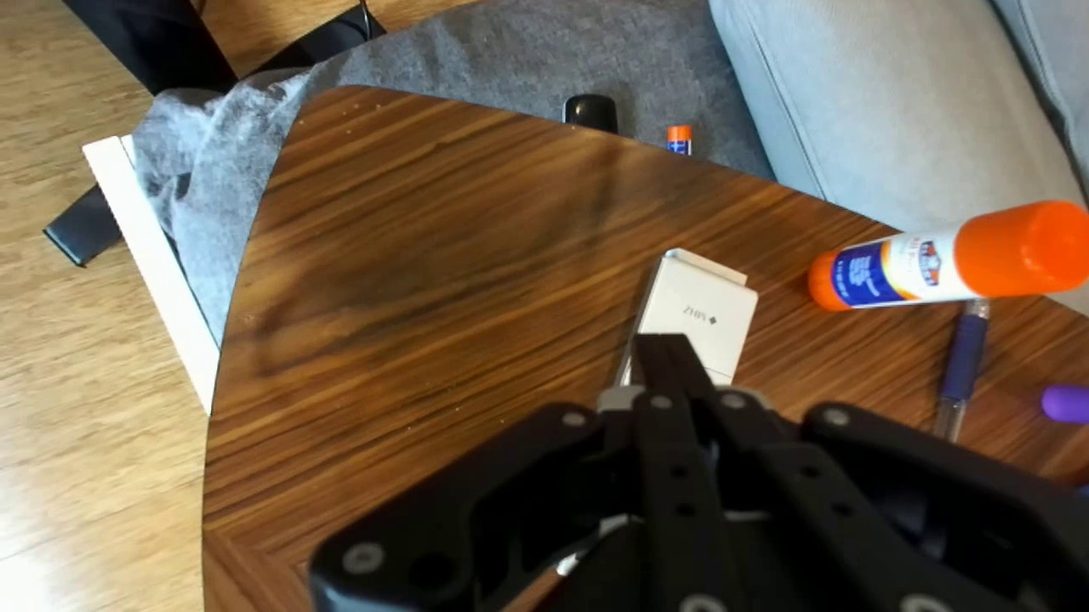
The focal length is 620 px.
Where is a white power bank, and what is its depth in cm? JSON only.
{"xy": [700, 316], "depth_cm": 25.1}
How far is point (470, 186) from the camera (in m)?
0.250
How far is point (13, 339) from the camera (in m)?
1.031
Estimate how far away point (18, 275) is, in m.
1.042
